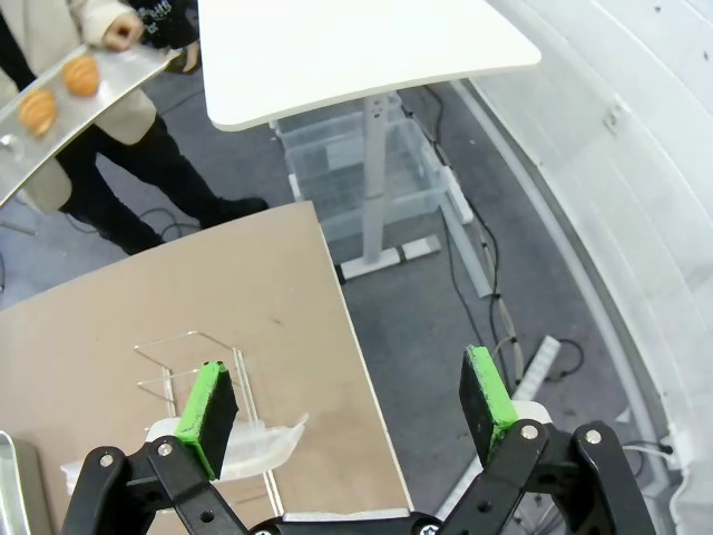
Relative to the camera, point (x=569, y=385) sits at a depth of 1147 millimetres.
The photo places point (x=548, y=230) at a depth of 1404 millimetres.
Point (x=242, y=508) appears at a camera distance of 341 millimetres.
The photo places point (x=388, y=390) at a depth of 1149 millimetres.
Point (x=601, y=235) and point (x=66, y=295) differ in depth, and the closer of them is point (x=66, y=295).
